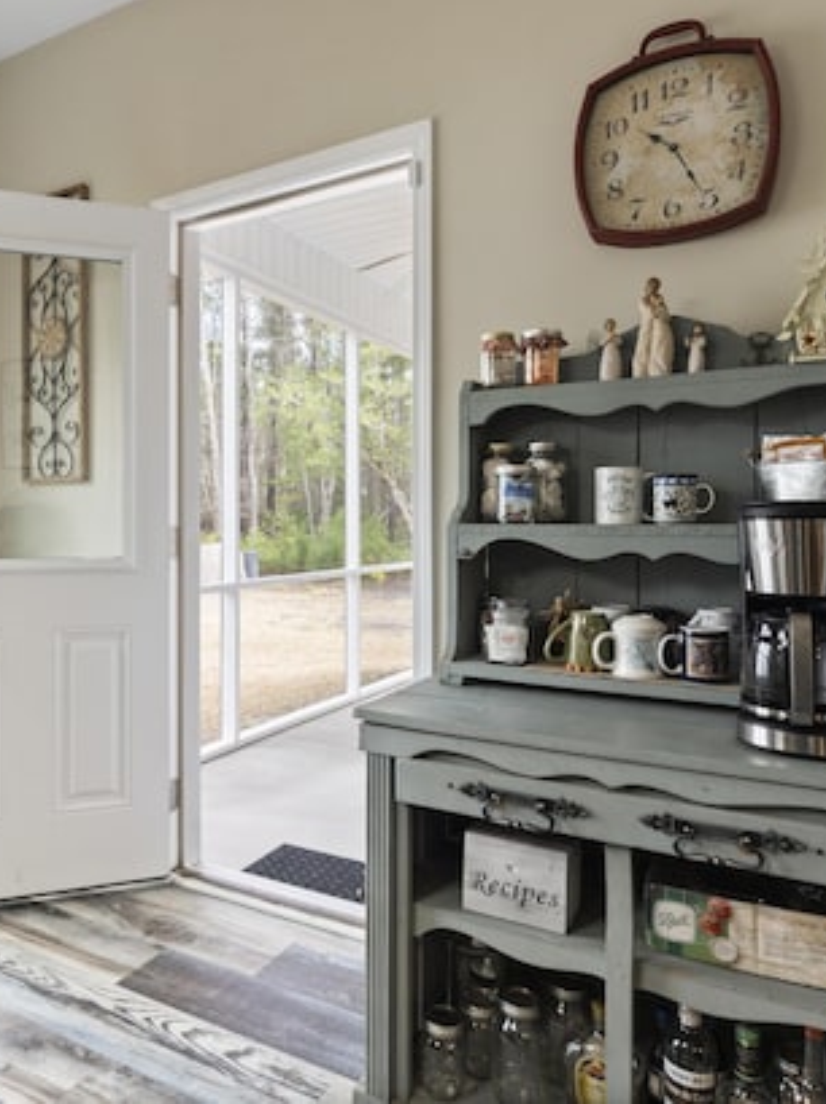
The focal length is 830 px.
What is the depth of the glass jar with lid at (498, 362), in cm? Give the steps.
Edge pixels: (500, 331), (500, 386)
Real size: about 12.0 cm
Size in pixels = 386 - 331 = 55 px
Depth = focal length * real size / size in pixels = 830 * 12.0 / 55 = 181.1 cm
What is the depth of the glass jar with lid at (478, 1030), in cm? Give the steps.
Edge pixels: (480, 989), (480, 1082)
Real size: about 17.5 cm
Size in pixels = 1082 - 989 = 93 px
Depth = focal length * real size / size in pixels = 830 * 17.5 / 93 = 156.2 cm
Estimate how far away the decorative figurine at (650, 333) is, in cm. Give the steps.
Edge pixels: (659, 277), (651, 377)
Real size: about 19.9 cm
Size in pixels = sqrt((659 - 651)^2 + (377 - 277)^2) = 100 px
Depth = focal length * real size / size in pixels = 830 * 19.9 / 100 = 165.2 cm
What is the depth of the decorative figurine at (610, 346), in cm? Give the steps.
Edge pixels: (610, 317), (610, 381)
Real size: about 13.0 cm
Size in pixels = 381 - 317 = 64 px
Depth = focal length * real size / size in pixels = 830 * 13.0 / 64 = 168.6 cm
